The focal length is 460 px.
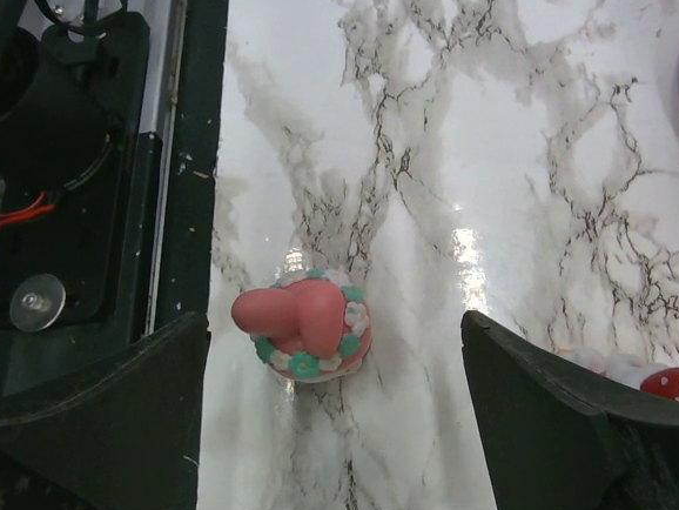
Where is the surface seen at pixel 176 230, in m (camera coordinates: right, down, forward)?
(-0.092, -0.014, 0.263)

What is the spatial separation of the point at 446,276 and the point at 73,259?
7.43 inches

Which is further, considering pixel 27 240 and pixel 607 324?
pixel 27 240

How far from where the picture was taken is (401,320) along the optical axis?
0.680ft

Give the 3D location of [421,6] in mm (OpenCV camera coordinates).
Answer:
(48, -146, 270)

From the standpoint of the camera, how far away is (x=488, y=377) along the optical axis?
4.66 inches

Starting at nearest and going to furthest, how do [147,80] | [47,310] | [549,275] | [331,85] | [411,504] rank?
[411,504] → [549,275] → [47,310] → [331,85] → [147,80]

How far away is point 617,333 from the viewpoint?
0.190 metres

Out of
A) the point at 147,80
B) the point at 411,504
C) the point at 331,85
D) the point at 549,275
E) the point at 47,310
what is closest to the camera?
the point at 411,504

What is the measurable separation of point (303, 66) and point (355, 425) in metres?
0.198

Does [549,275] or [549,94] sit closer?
[549,275]

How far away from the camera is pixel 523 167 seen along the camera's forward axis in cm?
22.3

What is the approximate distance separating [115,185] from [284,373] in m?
0.156

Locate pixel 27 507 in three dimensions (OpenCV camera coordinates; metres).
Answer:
(-0.047, 0.038, 0.069)

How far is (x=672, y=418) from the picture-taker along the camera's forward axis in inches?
2.44

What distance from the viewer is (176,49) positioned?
303 millimetres

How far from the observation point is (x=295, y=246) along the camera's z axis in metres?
0.229

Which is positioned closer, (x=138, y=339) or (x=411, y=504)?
(x=411, y=504)

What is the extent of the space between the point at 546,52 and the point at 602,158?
6.9 centimetres

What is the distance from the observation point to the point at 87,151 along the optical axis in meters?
0.244

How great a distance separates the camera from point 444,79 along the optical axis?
249 millimetres

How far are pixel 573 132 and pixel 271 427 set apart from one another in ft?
0.659
